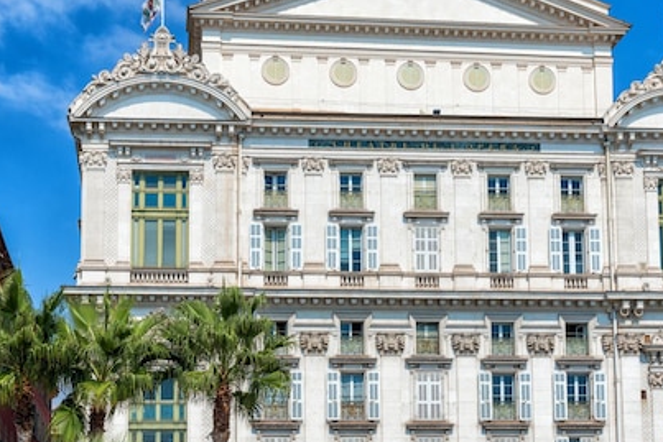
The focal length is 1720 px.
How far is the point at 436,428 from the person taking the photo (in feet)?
257

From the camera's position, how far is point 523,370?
79356mm

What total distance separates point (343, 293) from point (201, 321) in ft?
53.6

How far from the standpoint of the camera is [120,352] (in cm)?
6214

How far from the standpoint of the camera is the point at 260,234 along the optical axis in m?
79.6

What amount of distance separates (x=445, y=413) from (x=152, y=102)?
64.6ft

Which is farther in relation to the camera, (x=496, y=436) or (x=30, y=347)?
(x=496, y=436)

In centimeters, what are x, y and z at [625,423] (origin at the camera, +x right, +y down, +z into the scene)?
(1358, 934, 7912)

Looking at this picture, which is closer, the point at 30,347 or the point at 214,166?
the point at 30,347

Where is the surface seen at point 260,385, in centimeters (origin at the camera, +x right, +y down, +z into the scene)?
(-257, 598, 6283)

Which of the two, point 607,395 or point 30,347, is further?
point 607,395

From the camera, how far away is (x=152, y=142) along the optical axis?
7973 centimetres

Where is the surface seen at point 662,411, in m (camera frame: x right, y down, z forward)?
(15.31, 8.84, 79.35)

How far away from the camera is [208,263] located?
259 feet

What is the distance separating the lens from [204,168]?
79.9 meters

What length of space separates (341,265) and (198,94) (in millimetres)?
10362

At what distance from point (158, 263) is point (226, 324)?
16724mm

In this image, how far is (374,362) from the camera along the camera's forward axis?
78.7m

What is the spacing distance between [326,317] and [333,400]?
3.76 meters

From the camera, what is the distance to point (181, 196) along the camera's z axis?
7980cm

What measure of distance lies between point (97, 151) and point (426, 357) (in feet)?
58.5
